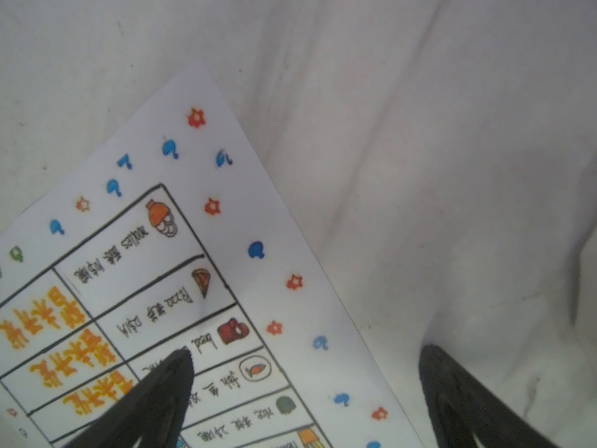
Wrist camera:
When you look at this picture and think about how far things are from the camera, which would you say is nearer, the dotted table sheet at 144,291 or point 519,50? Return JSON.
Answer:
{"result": "point 519,50"}
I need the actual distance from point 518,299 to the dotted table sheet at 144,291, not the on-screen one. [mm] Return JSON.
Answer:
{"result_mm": 150}
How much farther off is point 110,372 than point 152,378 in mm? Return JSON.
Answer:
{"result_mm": 53}
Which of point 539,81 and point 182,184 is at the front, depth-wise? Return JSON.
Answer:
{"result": "point 539,81"}
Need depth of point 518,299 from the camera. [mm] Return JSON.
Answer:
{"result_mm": 87}
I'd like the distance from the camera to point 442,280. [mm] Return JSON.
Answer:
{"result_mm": 91}
